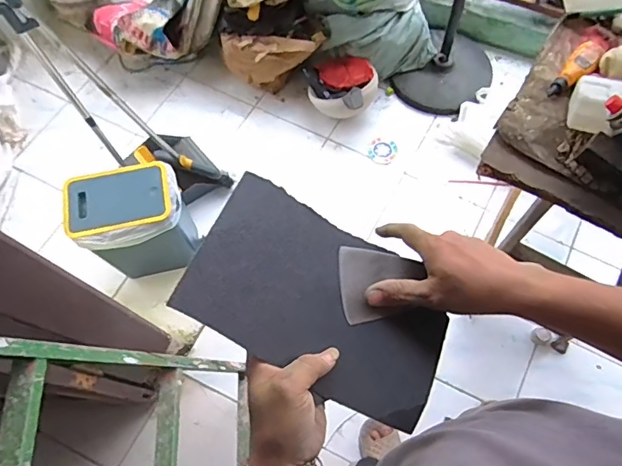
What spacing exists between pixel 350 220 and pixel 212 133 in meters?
0.570

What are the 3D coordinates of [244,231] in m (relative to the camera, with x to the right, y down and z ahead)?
(-0.051, -0.001, 0.382)

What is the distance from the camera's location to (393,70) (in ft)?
5.499

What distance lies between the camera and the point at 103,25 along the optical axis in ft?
5.656

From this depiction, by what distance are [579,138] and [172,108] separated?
1.374m

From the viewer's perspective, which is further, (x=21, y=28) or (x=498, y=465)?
(x=21, y=28)

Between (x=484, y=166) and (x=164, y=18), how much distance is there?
4.241ft

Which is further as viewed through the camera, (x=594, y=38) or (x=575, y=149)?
(x=594, y=38)

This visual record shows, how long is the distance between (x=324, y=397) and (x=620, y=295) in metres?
0.256

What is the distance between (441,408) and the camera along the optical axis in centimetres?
126.7

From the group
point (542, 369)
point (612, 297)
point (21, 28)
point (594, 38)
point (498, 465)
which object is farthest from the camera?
point (542, 369)

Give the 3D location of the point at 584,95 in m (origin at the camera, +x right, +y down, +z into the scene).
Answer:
(0.433, -0.218, 0.729)

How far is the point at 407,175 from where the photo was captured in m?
1.573

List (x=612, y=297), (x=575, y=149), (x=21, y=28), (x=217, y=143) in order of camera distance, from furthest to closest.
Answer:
(x=217, y=143)
(x=21, y=28)
(x=575, y=149)
(x=612, y=297)

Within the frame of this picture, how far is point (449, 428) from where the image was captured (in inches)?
15.86

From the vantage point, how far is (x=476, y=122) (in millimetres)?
1596

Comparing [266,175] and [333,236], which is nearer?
[333,236]

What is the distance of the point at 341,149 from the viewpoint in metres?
1.649

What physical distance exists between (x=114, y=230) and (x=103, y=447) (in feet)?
1.853

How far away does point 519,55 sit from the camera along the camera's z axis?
69.59 inches

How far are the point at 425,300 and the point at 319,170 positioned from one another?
1324 millimetres

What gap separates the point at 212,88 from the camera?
1.762 metres

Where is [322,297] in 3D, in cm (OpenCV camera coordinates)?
(1.1, 5.5, 40.5)
